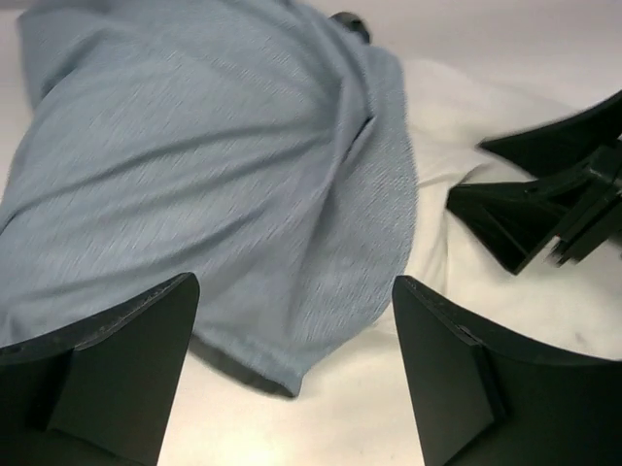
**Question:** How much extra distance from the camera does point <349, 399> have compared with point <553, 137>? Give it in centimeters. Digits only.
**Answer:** 15.4

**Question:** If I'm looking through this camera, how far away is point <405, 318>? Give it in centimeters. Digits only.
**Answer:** 13.0

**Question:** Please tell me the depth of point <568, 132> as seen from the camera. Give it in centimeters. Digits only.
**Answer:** 24.8

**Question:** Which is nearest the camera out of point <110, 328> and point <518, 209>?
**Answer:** point <110, 328>

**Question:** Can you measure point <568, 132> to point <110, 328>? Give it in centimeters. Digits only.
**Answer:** 28.4

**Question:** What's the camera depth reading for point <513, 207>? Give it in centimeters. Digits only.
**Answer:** 21.4

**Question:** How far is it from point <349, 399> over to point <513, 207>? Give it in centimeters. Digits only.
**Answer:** 28.3

